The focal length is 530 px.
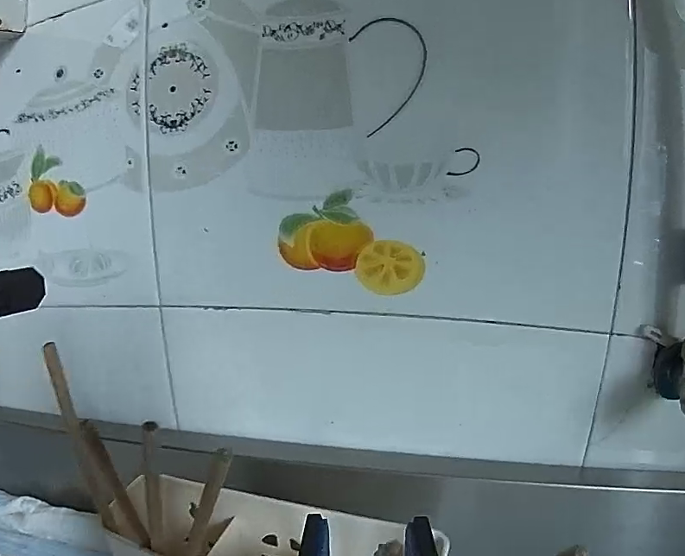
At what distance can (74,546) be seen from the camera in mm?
408

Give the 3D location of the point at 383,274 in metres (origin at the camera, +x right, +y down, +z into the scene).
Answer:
(0.027, -0.002, 0.359)

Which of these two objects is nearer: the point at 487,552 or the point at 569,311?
the point at 569,311

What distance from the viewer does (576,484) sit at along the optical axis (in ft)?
1.11

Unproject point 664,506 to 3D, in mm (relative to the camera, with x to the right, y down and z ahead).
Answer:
(248, 161, 324)

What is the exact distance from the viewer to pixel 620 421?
346 millimetres

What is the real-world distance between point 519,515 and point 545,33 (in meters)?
0.34

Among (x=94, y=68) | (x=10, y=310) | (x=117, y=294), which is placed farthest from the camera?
(x=117, y=294)

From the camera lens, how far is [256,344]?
1.280 ft

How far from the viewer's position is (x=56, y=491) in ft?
1.45

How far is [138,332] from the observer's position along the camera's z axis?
16.09 inches

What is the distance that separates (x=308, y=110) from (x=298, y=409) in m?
0.22

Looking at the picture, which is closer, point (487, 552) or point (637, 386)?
point (637, 386)

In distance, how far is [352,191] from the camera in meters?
0.35

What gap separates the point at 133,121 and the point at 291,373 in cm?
22.7

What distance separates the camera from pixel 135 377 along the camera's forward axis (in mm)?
420

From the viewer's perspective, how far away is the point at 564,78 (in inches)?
11.96

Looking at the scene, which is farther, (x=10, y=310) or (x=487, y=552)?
(x=487, y=552)

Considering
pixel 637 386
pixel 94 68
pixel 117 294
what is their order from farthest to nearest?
pixel 117 294, pixel 94 68, pixel 637 386

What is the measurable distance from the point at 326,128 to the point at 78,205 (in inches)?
8.18

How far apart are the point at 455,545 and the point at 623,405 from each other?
0.553 feet

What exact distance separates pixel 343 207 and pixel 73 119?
0.753ft

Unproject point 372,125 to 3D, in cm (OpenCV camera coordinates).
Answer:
(1.9, -10.0, 33.7)
